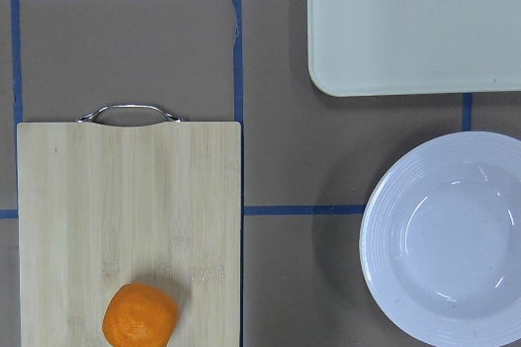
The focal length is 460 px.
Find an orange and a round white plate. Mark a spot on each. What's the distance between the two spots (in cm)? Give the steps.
Orange: pixel (141, 313), depth ~ 43.5 cm
Round white plate: pixel (440, 244), depth ~ 49.0 cm
Difference across the image ~ 31.8 cm
Depth difference = 49.0 - 43.5 = 5.5 cm
Distance = sqrt(difference across the image**2 + depth difference**2) = sqrt(31.8**2 + 5.5**2) = 32.3 cm
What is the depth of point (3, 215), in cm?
50.9
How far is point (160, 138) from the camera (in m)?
0.492
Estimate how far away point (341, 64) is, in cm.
48.2
